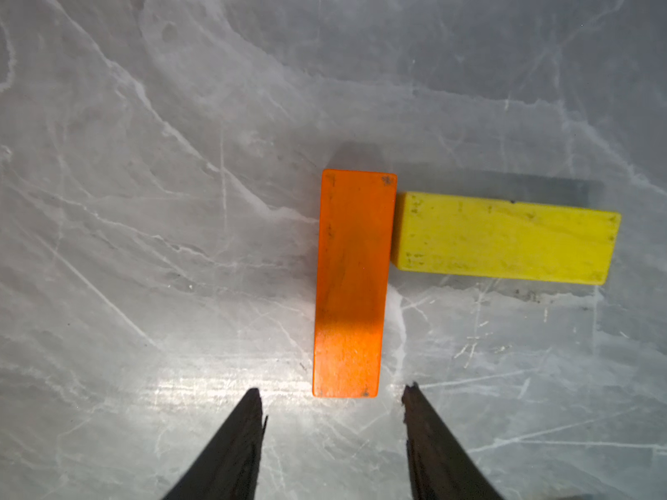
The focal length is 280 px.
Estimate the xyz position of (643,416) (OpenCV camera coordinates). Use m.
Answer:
(0.165, 0.082, 0.150)

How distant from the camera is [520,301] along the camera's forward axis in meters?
0.134

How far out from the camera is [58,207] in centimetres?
11.6

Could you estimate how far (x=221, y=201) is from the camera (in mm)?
119

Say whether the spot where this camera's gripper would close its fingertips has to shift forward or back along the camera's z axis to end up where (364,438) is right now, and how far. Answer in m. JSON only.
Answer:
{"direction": "forward", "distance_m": 0.046}

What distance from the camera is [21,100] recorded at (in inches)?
4.25

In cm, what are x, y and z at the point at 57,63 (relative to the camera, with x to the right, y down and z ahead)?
(-10.6, -6.6, 10.6)

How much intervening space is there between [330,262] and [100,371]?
118 millimetres

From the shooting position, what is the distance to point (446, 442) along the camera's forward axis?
7.0 centimetres

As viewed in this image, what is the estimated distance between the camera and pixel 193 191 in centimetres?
11.7

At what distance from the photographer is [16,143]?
0.363 ft

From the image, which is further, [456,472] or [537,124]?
[537,124]

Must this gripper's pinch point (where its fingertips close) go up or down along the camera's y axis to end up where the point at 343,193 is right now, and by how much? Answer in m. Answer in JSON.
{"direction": "up", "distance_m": 0.069}

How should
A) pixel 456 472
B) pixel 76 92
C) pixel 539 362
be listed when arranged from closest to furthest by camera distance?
pixel 456 472, pixel 76 92, pixel 539 362

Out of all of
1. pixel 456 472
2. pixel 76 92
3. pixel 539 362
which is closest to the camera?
pixel 456 472

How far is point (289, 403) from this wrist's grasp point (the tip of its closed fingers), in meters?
0.051

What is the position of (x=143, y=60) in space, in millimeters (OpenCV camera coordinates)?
(-74, -68, 107)

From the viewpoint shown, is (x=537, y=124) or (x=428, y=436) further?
(x=537, y=124)

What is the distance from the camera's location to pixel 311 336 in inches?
5.19

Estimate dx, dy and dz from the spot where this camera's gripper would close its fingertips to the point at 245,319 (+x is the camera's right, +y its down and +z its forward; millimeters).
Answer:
(-41, -19, 33)

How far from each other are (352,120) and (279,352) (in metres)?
0.102

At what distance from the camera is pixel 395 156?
0.390ft

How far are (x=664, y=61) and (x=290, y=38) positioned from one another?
0.518ft

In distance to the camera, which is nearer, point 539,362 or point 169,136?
point 169,136

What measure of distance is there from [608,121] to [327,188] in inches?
5.00

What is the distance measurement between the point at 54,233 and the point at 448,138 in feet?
0.559

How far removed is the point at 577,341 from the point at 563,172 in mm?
78
